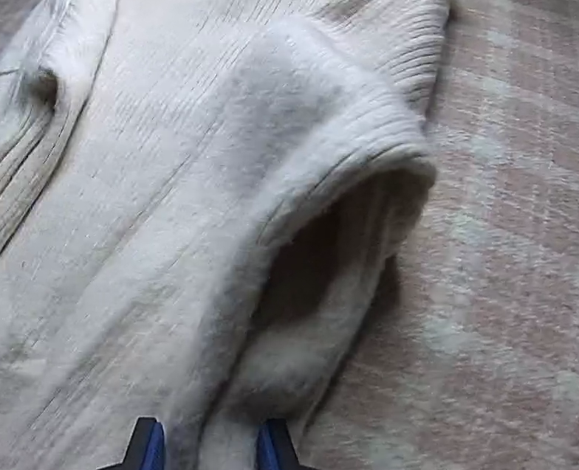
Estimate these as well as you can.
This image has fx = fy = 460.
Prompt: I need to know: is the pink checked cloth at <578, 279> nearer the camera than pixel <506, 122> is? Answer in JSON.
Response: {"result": true}

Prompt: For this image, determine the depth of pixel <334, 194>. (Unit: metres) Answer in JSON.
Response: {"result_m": 0.100}

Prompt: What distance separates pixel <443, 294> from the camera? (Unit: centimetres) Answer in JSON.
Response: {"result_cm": 13.5}

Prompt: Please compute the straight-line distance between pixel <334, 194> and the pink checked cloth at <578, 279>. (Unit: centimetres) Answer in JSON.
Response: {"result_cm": 9.5}

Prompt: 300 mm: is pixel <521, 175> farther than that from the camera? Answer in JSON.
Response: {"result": false}

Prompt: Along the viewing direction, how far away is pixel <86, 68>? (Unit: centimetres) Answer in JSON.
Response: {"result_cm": 18.4}

